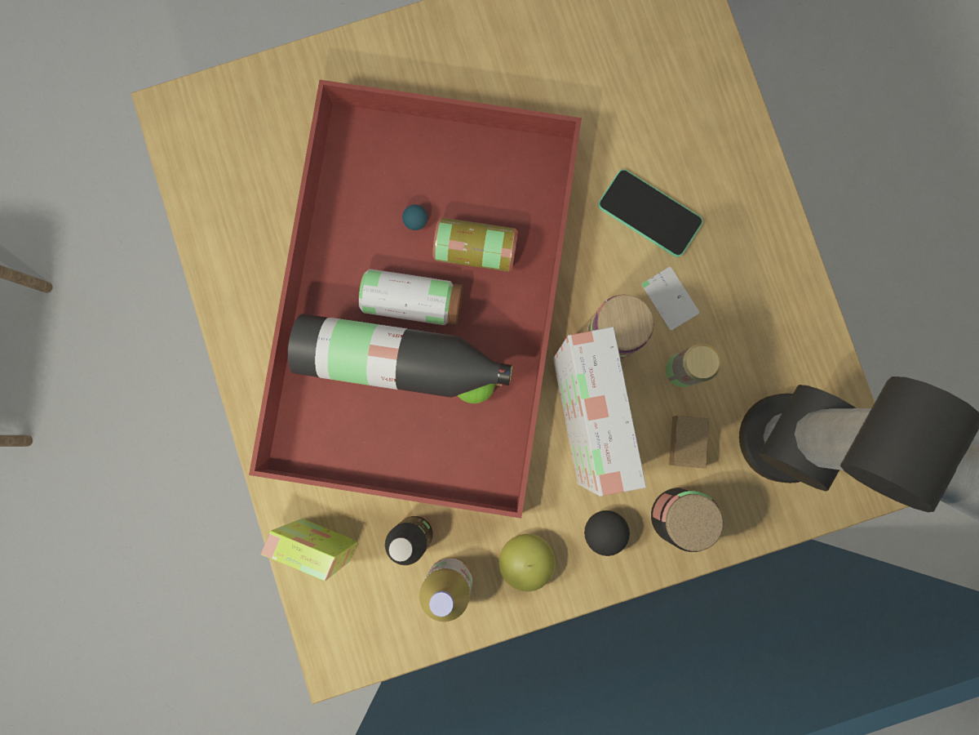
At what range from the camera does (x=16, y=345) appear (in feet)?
6.857

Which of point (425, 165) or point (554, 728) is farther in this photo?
point (425, 165)

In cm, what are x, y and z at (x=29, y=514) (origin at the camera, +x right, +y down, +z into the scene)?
(-111.4, 35.7, 205.3)

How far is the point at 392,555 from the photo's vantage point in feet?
3.652

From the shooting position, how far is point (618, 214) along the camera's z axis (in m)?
1.325

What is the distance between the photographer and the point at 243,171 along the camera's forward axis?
134.6cm

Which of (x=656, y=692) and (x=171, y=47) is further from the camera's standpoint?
(x=171, y=47)

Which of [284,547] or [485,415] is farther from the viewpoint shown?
[485,415]

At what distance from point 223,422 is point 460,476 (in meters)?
0.980

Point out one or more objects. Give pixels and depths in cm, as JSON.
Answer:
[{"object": "bottle", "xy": [409, 541], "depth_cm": 112.0}, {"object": "box", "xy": [598, 413], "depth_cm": 101.3}]

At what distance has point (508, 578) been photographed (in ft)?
4.018

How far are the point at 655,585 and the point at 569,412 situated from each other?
312 millimetres

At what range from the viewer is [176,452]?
2.062 metres

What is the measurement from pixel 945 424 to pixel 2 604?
207.4 cm

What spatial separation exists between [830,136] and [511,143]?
114.4 centimetres

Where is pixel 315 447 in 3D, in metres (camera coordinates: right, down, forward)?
(-0.268, 0.124, 1.303)

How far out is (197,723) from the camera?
2.006 meters

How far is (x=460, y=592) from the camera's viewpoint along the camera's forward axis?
1132mm
